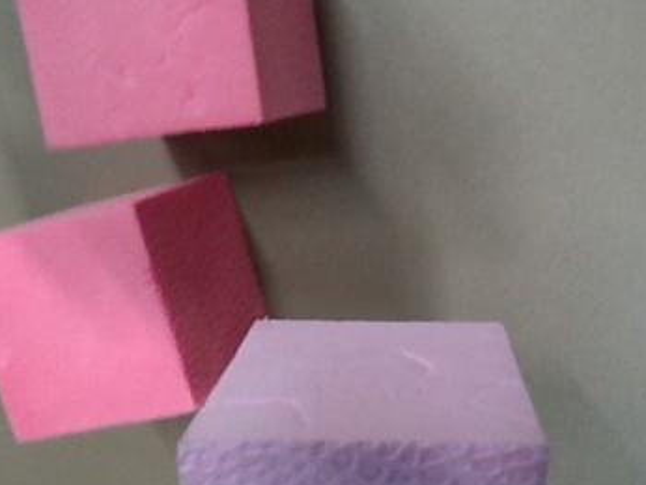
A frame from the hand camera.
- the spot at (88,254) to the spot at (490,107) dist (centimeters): 12.4
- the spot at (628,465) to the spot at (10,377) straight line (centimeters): 19.6
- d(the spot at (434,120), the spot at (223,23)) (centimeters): 7.8
